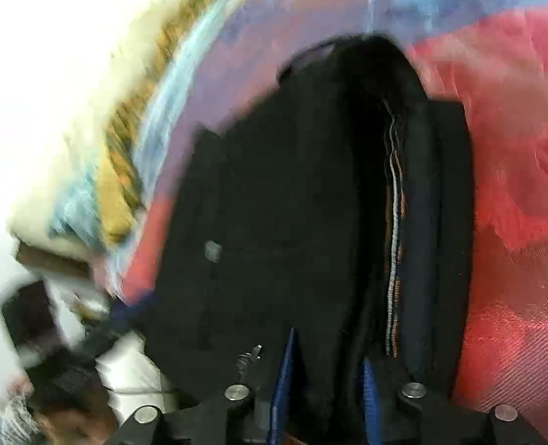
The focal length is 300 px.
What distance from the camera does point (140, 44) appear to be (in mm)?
1122

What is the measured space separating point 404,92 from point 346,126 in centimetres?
3.4

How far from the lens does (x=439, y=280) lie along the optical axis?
0.108m

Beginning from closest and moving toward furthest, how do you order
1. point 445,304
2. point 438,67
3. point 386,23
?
point 445,304, point 438,67, point 386,23

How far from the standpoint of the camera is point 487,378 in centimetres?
8.2

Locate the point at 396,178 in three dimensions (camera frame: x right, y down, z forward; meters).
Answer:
(0.054, -0.021, 0.128)

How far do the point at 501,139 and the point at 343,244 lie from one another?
94 mm

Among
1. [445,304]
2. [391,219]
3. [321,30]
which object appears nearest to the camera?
[445,304]

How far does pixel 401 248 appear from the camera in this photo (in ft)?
0.392

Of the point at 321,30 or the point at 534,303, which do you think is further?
the point at 321,30

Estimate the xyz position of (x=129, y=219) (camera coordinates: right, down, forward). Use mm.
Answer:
(-395, -17, 763)

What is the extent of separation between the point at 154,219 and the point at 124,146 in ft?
1.338

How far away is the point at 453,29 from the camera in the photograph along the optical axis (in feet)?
0.506

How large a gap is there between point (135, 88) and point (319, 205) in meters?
1.302

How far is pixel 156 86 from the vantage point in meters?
0.936

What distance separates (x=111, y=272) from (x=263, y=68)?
2.511 feet

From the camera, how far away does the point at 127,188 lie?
79.0cm

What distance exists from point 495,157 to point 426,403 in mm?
113

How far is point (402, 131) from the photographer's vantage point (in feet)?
0.425

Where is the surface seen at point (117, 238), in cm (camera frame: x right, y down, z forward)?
(-46.0, 3.3, 80.7)

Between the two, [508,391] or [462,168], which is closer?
[508,391]

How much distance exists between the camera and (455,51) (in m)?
0.149

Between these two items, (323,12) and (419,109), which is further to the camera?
(323,12)
